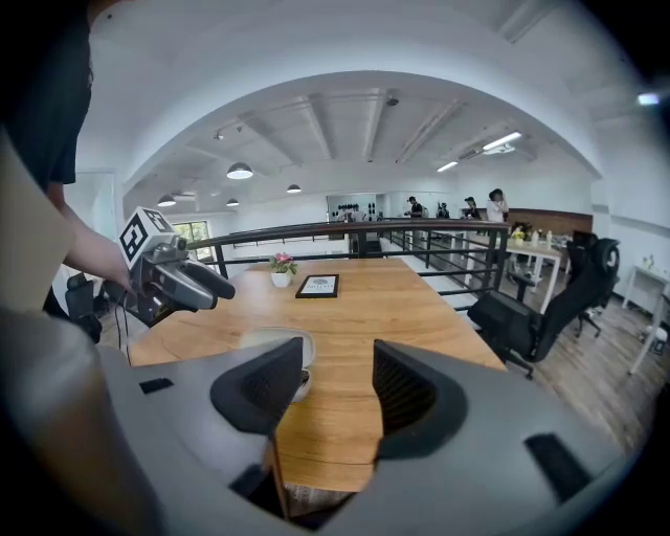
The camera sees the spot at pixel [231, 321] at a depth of 42 centimetres.
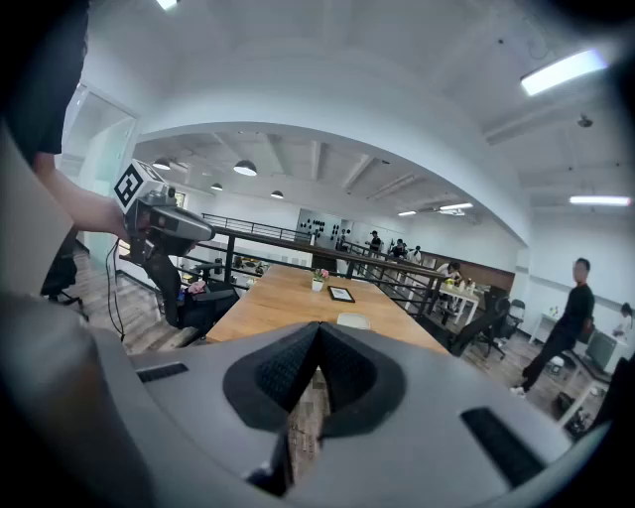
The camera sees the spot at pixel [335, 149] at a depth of 394 centimetres.
